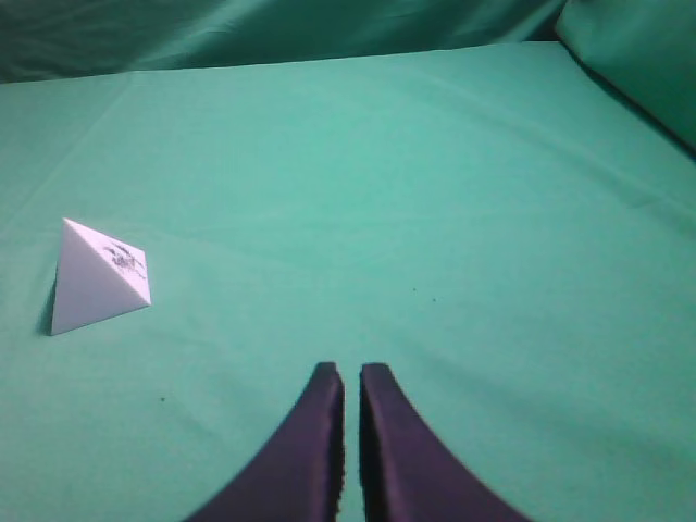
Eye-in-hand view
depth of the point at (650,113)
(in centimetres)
Estimated at 43.2 cm.
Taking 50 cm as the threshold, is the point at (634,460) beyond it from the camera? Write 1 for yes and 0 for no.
0
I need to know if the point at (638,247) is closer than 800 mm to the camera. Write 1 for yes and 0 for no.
1
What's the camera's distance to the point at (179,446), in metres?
0.258 m from the camera.
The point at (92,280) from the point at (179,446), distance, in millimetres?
Roughly 122 mm in a straight line.
